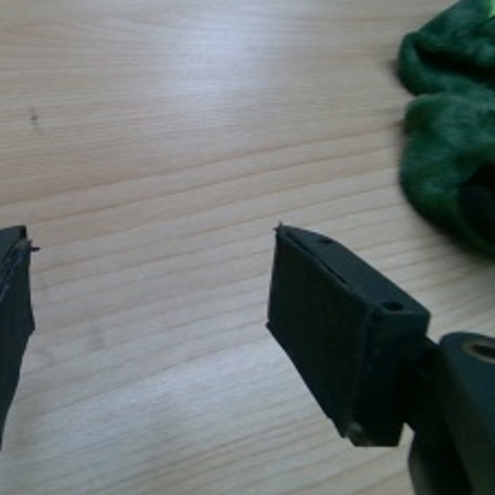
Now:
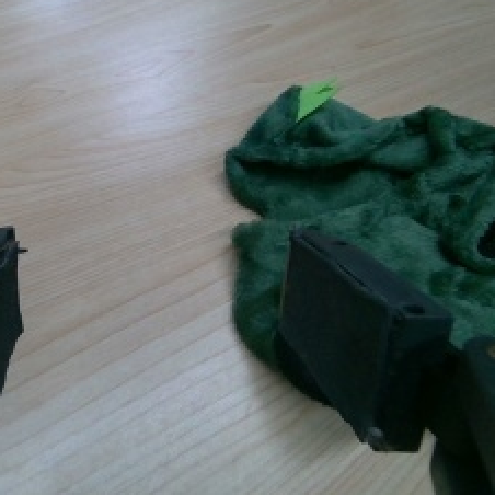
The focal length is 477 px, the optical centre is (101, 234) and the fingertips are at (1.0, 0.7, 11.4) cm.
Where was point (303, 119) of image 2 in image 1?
out of view
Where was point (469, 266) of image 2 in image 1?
out of view
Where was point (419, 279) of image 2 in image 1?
out of view
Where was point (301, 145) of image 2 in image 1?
[488, 42]
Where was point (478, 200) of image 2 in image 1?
out of view
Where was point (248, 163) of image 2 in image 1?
[425, 51]
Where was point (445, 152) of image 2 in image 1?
out of view
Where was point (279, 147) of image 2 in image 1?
[463, 40]
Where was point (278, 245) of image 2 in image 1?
[462, 120]
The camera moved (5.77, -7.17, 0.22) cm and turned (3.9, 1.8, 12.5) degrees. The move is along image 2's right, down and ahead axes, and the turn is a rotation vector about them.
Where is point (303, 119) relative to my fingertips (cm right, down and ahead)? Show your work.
In image 1: out of view, so can't triangulate
Estimated depth: about 24.8 cm
Right of the camera = (x - centre x) * depth / focal length = (303 - 101) * 24.8 / 477 = 10.5 cm
Down from the camera = (y - centre y) * depth / focal length = (119 - 234) * 24.8 / 477 = -6.0 cm
Offset = (right, down, depth) - fingertips = (10.5, -6.0, 24.8) - (1.0, 0.7, 11.4) = (9.5, -6.7, 13.4) cm
If I closed now, would that point be between the fingertips? no
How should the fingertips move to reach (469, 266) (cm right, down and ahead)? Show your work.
In image 1: out of view, so can't triangulate
Estimated depth: about 19.7 cm
Right of the camera: about 15.4 cm
Down from the camera: about 1.3 cm
Offset = (right, down, depth) - fingertips = (15.4, 1.3, 19.7) - (1.0, 0.7, 11.4) = (14.4, 0.6, 8.3) cm
If I closed now, would that point be between the fingertips? no
